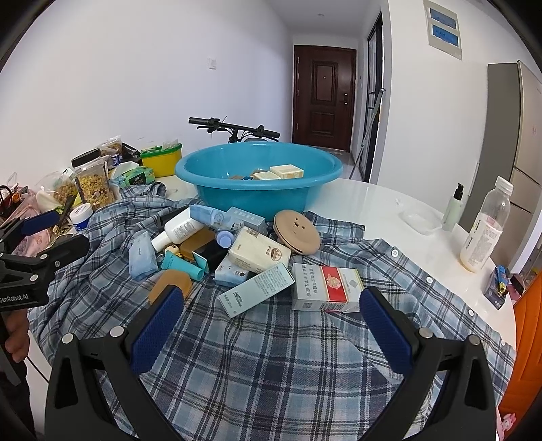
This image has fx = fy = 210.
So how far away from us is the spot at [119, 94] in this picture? About 581 millimeters.
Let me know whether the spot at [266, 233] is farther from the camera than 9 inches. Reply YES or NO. YES
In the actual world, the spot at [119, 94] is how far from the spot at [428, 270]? Around 1157 millimeters.
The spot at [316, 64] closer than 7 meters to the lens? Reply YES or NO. YES
